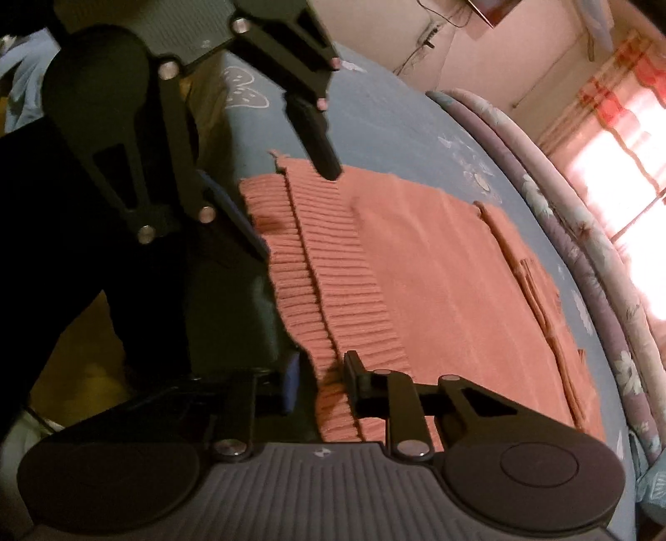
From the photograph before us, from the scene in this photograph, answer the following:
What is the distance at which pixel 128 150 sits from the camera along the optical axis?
0.083 meters

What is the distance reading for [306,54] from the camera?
0.402ft

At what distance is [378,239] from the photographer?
9.59 inches

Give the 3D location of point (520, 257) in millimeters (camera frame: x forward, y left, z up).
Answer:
(413, -311, 46)

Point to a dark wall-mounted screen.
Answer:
[491, 10]

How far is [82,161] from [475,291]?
318 mm

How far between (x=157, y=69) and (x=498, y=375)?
30.6 centimetres

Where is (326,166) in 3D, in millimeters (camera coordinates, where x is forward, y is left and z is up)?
(167, -2, 68)

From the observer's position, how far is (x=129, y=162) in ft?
0.278

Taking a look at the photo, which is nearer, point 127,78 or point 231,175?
point 127,78

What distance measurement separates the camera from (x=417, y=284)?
0.779 ft

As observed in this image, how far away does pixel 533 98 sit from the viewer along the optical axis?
1790 millimetres

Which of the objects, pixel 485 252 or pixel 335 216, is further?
pixel 485 252

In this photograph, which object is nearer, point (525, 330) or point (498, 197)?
point (525, 330)

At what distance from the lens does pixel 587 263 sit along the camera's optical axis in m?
0.754

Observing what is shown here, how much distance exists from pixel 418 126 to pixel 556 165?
2195 millimetres

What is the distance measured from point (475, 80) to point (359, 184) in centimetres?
215.8

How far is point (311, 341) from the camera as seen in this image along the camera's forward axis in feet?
0.537
